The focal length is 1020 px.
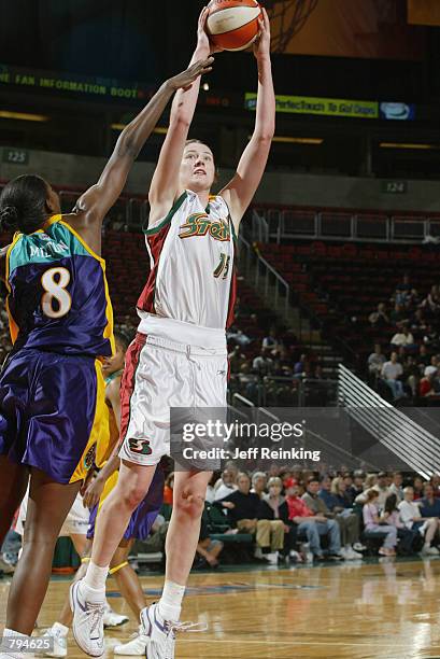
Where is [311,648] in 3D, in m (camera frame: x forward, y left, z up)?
(5.93, -0.53, -1.85)

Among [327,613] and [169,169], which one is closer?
[169,169]

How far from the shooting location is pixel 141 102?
87.2 ft

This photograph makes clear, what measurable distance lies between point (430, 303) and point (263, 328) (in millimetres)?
3530

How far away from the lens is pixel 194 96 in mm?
5023

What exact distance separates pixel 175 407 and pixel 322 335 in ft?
52.7

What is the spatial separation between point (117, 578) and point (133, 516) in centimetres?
41

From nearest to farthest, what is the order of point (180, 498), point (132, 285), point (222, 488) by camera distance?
point (180, 498), point (222, 488), point (132, 285)

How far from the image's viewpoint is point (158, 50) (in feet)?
89.0

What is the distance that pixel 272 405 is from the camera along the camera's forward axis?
14562mm

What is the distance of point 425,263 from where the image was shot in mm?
23969

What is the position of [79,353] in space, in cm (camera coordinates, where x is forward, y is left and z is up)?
(409, 56, -10)

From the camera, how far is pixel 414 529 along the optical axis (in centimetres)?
1384

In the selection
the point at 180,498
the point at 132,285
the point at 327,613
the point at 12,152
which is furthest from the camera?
the point at 12,152

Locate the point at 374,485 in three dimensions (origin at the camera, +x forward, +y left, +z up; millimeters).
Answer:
(13852, -2102, -2110)

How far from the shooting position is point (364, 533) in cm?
1362

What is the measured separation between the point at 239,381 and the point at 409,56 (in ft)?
47.7

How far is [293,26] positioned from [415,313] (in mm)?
8743

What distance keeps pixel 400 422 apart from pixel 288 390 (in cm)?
208

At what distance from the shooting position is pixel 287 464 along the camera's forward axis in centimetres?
1420

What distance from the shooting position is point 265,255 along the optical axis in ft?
77.6

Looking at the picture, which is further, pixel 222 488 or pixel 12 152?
pixel 12 152

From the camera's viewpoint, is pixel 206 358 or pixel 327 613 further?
pixel 327 613
